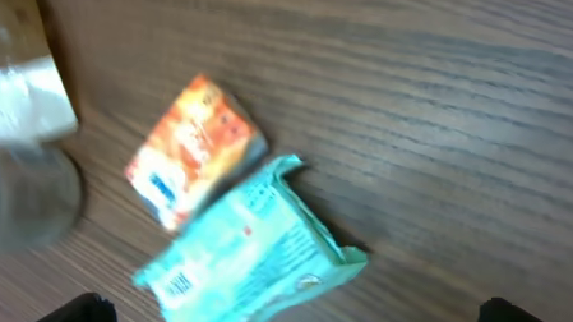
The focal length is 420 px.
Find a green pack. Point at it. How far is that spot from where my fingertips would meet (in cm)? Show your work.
Where the fingertips would meet: at (303, 317), depth ≈ 9.5 cm
Green pack: at (254, 261), depth ≈ 20.7 cm
Ahead = object depth - fingertip depth = 20.7 - 9.5 = 11.2 cm
Right of the fingertips ≈ -2.4 cm
Down from the fingertips ≈ 1.3 cm
Straight-line distance = √(ahead² + right² + down²) = √(11.2² + (-2.4)² + 1.3²) = 11.5 cm
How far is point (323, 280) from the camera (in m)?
0.203
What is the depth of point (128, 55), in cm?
27.1
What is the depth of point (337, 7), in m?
0.233
